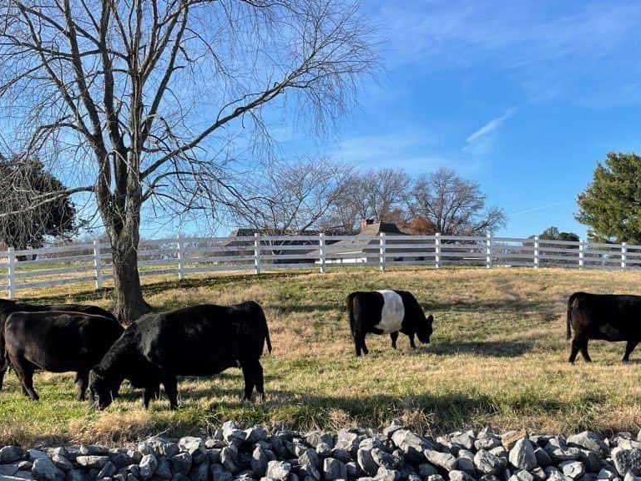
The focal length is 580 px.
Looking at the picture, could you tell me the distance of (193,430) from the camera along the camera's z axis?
527cm

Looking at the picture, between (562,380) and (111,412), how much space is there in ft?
16.8

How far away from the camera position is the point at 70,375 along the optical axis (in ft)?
25.9

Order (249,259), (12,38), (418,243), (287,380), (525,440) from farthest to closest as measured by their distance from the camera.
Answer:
(418,243) → (249,259) → (12,38) → (287,380) → (525,440)

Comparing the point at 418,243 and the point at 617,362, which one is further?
the point at 418,243

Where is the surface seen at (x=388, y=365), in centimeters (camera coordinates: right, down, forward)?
(99, 181, 833)

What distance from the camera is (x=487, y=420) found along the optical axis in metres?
5.45

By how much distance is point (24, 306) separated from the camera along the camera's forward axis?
806 cm

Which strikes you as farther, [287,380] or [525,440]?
[287,380]

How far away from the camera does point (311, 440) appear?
4903mm

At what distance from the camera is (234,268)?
669 inches

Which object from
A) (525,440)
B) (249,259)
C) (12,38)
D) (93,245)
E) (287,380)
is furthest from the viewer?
(249,259)

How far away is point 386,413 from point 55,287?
1258cm

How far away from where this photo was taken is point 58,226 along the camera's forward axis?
10.6 meters

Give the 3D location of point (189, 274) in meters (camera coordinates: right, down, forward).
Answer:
(-4.01, 1.04, 17.76)

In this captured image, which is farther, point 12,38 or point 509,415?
point 12,38

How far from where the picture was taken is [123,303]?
1206cm

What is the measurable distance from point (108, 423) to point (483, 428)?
133 inches

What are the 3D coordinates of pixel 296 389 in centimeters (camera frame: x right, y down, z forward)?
(-27, 172, 666)

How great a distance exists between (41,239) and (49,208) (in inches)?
24.5

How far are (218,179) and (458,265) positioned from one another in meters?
14.3

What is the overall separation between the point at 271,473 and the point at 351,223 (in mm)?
42898

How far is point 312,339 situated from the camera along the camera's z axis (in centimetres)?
1067
